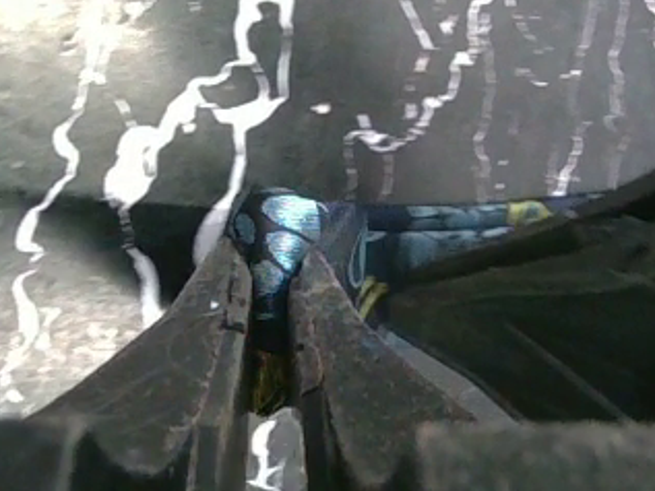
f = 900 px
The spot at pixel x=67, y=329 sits 21.1 cm from the camera.
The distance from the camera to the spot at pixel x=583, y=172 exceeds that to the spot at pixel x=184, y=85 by 9.6 cm.
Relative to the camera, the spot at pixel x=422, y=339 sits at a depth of 24.2 cm.
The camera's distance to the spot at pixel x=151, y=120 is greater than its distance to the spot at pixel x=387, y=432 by 13.8 cm.
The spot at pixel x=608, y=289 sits 19.7 cm from the camera.
